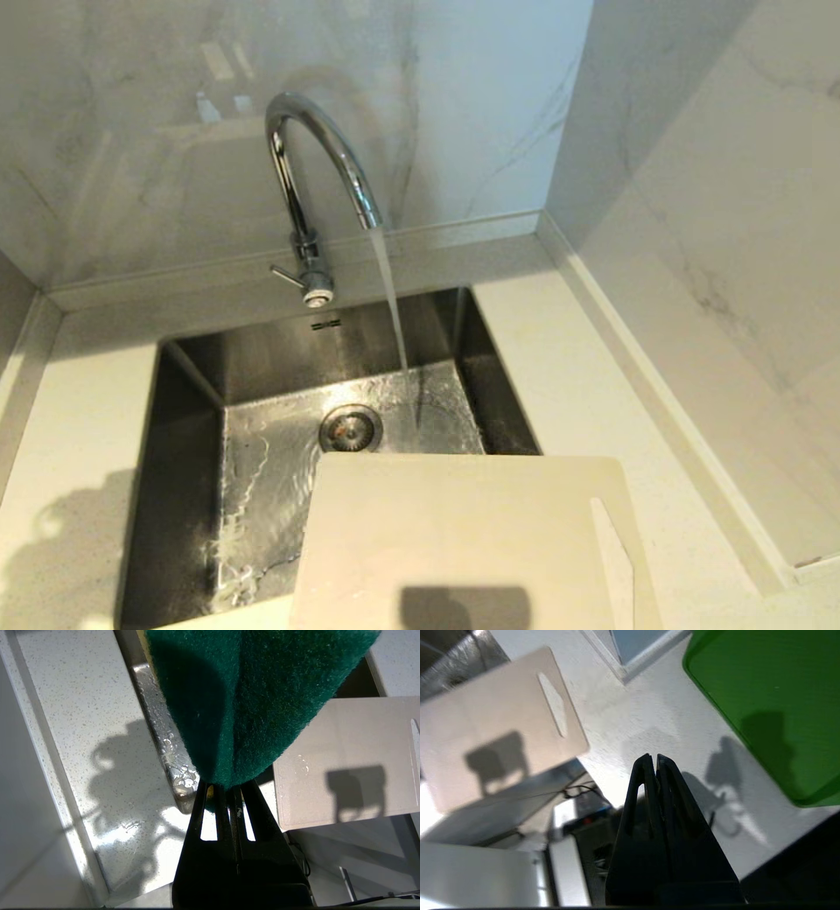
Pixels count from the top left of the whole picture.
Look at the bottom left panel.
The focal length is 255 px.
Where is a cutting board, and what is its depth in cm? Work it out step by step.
Pixel: (356, 759)
Endpoints: (344, 698), (361, 819)
Span in pixels = sqrt((361 - 344)^2 + (819 - 698)^2) = 122 px
True span: about 21.8 cm
Depth = focal length * true span / span in pixels = 255 * 21.8 / 122 = 45.6 cm
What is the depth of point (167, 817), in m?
0.443
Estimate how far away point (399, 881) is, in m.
0.681
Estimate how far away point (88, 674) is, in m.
0.408
